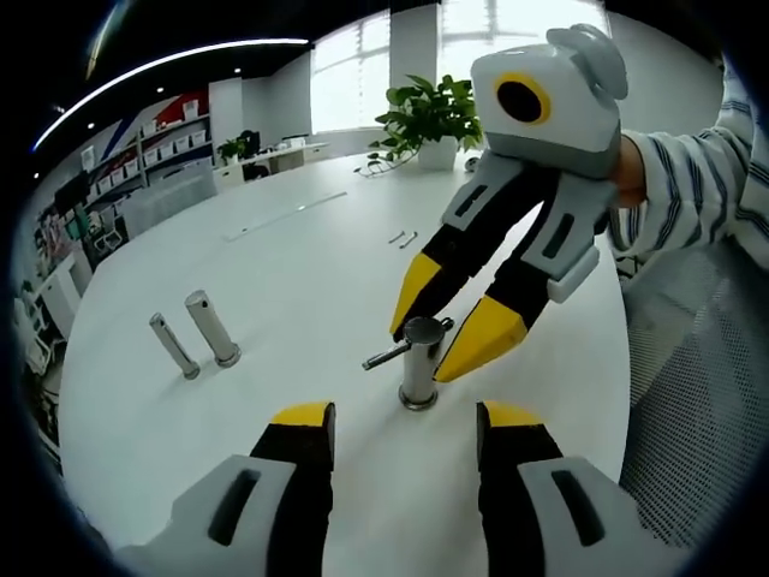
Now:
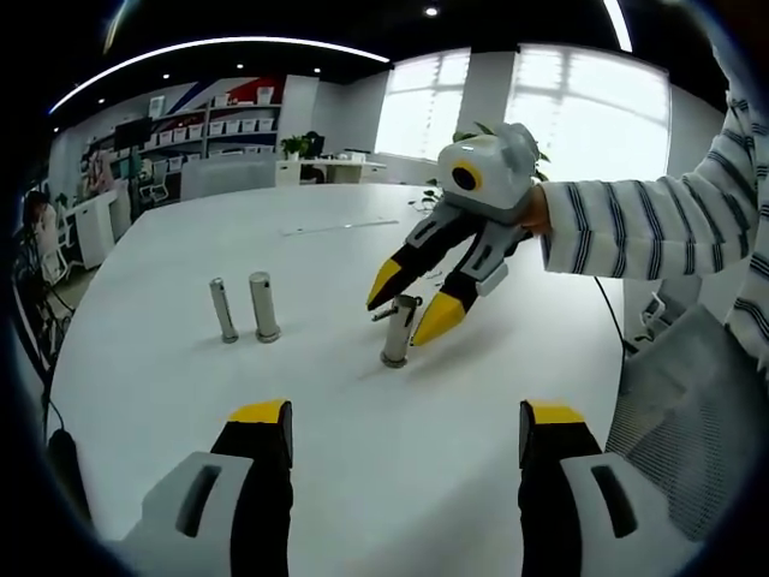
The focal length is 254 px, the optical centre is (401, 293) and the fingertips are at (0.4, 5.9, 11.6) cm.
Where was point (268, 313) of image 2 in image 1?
[218, 333]
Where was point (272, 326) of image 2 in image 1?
[228, 347]
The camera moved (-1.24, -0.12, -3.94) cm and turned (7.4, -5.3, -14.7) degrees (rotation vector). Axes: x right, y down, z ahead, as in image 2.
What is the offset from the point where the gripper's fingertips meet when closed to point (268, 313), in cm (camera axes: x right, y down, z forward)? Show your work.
Match in image 1: (218, 333)
Lens distortion: too large to triangulate
Depth ≈ 20.6 cm
Right of the camera ≈ -12.0 cm
Down from the camera ≈ 1.8 cm
Offset = (right, down, depth) − fingertips = (-12.0, 1.8, 20.6) − (0.4, 5.9, 11.6) = (-12.4, -4.1, 9.0) cm
Between the fingers? no
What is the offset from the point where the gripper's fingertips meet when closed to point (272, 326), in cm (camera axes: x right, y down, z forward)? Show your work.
Match in image 1: (228, 347)
Lens distortion: too large to triangulate
Depth ≈ 21.5 cm
Right of the camera ≈ -12.1 cm
Down from the camera ≈ 3.1 cm
Offset = (right, down, depth) − fingertips = (-12.1, 3.1, 21.5) − (0.4, 5.9, 11.6) = (-12.5, -2.8, 9.9) cm
Between the fingers? no
